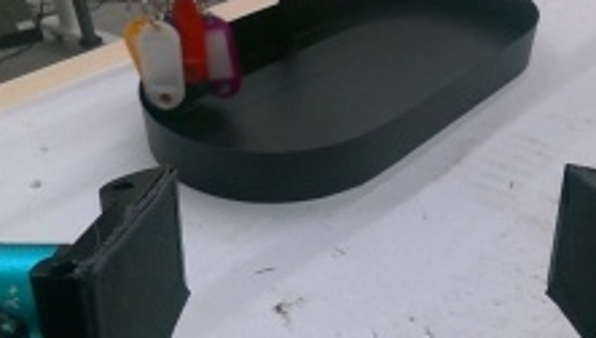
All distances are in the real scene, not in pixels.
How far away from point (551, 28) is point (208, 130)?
28.4 cm

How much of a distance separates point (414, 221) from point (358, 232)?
28mm

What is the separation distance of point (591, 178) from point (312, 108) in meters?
0.263

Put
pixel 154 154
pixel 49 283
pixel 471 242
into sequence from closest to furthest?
pixel 49 283
pixel 471 242
pixel 154 154

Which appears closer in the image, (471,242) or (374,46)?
(471,242)

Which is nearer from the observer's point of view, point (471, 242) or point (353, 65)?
point (471, 242)

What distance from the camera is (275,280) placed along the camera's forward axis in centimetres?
24.3

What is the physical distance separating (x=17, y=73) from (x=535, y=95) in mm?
1756

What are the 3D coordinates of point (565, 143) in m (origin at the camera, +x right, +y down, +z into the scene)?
(0.149, -0.014, 0.321)

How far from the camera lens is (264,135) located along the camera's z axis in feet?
1.086

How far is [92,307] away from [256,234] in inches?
7.68

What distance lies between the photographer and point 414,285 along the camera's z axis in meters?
0.238

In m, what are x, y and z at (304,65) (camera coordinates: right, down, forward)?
(0.005, -0.070, 0.403)

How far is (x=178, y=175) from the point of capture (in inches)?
11.67

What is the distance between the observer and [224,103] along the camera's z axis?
1.187ft

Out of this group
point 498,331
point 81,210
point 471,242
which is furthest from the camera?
point 81,210

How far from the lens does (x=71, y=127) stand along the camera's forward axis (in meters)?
0.347

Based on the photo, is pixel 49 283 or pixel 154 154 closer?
pixel 49 283

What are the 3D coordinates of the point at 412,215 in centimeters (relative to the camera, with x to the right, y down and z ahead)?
(5.4, 2.2, 27.4)

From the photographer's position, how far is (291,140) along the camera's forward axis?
0.327m

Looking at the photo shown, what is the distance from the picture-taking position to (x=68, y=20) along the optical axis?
1893mm

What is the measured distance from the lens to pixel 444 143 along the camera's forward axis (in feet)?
1.057

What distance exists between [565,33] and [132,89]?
12.58 inches
